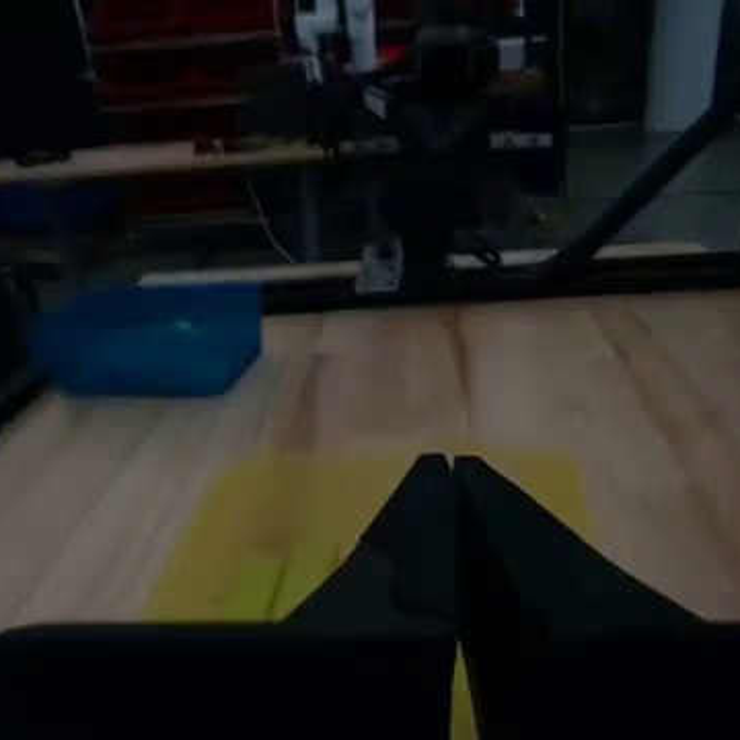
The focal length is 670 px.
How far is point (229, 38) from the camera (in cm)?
348.5
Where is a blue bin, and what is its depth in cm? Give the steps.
Position in the image: (103, 346)
Endpoints: (31, 340), (260, 340)
Size in pixels = 260 - 31 = 229 px
True size ~ 19.7 cm
Depth = focal length * true size / size in pixels = 670 * 19.7 / 229 = 57.6 cm
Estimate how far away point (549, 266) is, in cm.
73.6
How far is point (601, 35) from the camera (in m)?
5.18
